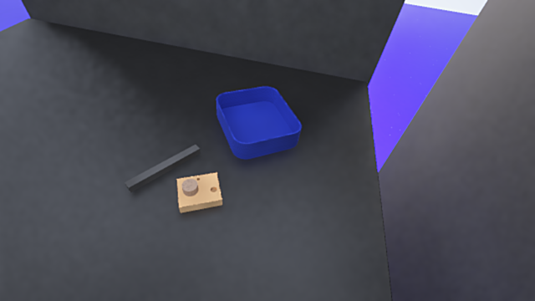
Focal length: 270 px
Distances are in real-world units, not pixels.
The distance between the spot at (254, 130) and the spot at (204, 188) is 0.193 meters.
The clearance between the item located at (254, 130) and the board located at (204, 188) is 0.065 meters.
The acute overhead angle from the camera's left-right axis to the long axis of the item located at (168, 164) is 44°.
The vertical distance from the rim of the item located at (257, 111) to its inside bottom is 0.042 meters.
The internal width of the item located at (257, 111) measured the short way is 0.144 meters.
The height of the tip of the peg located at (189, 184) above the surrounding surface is 0.015 meters.
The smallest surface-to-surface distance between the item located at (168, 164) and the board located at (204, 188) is 0.038 meters.
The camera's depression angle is 47°.
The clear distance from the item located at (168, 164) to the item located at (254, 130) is 0.062 meters.
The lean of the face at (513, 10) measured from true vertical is 0°.
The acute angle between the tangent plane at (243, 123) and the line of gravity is 90°.
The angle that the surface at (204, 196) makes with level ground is 0°.
